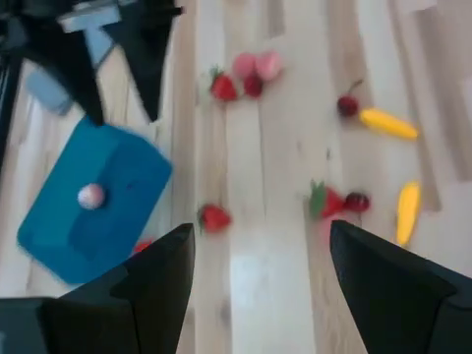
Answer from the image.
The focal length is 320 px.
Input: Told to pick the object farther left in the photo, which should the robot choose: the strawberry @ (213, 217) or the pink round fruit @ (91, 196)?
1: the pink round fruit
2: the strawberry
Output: 1
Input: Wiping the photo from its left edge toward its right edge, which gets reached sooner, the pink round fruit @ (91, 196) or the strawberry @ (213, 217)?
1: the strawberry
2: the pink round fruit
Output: 2
